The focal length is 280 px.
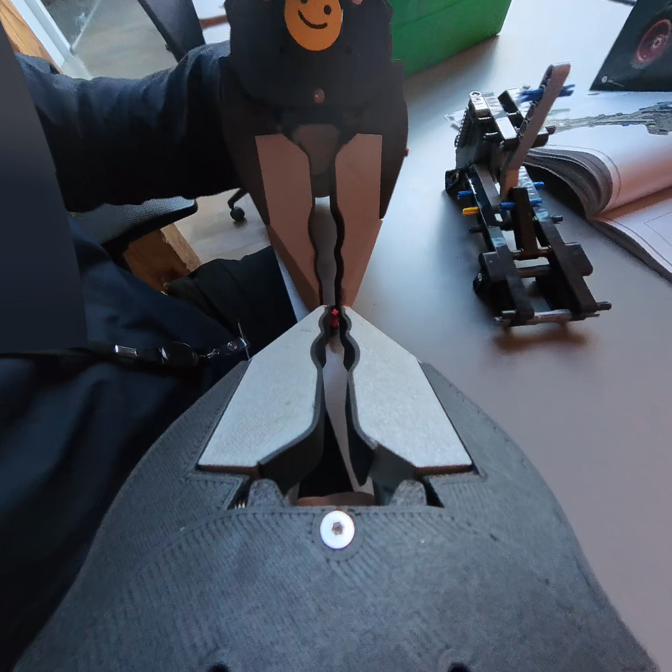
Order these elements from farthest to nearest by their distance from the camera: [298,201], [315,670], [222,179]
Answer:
1. [222,179]
2. [298,201]
3. [315,670]

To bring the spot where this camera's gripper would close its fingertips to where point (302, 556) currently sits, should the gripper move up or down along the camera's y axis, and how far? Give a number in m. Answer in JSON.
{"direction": "down", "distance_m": 0.050}

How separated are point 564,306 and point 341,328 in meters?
0.13

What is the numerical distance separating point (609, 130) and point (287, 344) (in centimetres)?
28.6

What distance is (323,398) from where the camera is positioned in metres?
0.09

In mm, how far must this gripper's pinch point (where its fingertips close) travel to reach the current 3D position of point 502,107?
167

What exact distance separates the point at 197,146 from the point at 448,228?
236mm

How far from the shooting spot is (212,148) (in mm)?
259

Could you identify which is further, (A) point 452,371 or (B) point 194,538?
(A) point 452,371

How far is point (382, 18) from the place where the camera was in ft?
0.42

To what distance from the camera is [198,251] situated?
4.618ft

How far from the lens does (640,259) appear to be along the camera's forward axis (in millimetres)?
185

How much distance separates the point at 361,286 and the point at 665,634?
0.657 feet

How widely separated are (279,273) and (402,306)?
0.29 m

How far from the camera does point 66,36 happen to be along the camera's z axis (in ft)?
11.85

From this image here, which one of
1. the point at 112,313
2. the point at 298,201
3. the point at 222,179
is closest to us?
the point at 298,201

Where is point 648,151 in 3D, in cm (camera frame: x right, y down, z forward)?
(20.5, -12.2, 18.6)

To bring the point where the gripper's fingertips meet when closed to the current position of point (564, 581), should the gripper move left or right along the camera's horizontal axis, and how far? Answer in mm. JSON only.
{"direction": "right", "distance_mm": 39}

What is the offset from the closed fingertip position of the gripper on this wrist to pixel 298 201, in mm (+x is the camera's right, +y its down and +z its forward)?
(-19, -56, -5)

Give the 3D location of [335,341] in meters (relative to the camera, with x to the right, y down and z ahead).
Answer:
(0.000, 0.004, 0.179)

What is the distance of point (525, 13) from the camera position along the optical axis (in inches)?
16.73

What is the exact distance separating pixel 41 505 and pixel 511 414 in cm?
25.3

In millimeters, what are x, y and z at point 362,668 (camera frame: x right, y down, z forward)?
(3, 43, 36)

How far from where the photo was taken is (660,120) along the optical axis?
19.9cm

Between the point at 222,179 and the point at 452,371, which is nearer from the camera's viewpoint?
the point at 452,371

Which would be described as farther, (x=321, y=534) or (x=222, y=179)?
(x=222, y=179)

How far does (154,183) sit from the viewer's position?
0.969ft
